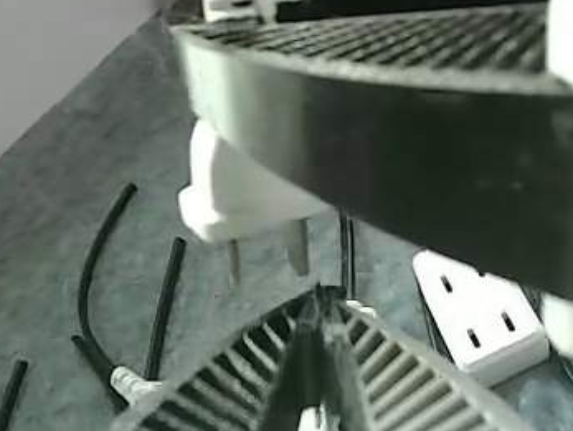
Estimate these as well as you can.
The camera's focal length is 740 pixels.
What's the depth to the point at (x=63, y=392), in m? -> It's about 0.327 m away.
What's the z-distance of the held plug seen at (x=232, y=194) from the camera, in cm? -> 11.4 cm.
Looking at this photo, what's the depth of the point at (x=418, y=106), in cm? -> Looks like 6.0 cm.
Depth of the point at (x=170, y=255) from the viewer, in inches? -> It's 13.4 in away.
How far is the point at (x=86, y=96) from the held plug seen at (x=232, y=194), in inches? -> Best guess: 14.8 in.
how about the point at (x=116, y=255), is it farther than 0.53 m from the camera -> no
